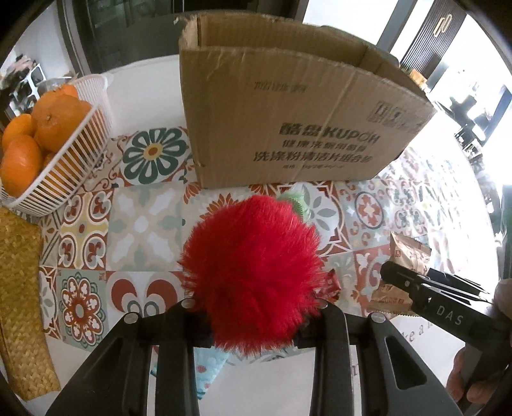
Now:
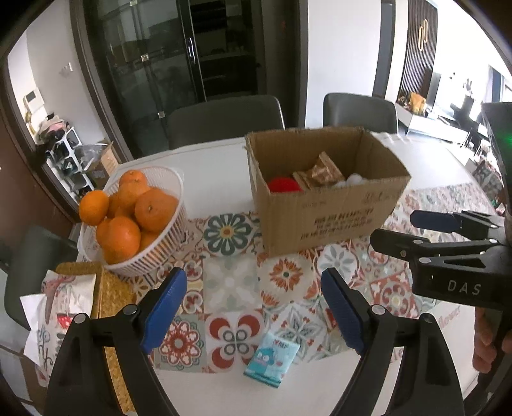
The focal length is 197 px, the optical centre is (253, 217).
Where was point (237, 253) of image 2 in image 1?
[160, 181]
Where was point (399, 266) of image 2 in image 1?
[394, 235]
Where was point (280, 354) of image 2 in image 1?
[202, 356]
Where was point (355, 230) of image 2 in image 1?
[343, 167]
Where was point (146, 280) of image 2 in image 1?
[54, 221]
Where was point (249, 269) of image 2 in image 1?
[171, 206]
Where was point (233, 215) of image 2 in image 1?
[167, 129]
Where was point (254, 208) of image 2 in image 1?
hidden
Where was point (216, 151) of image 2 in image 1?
[171, 64]
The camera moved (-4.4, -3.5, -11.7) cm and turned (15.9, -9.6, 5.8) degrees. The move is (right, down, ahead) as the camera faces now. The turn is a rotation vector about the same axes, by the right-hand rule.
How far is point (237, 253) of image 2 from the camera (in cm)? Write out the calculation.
Match in image 1: (160, 181)
Lens distortion: too large to triangulate
Depth ≈ 34.1 cm
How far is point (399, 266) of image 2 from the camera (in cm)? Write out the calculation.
Match in image 1: (394, 235)
Lens distortion: too large to triangulate
Depth ≈ 29.2 cm
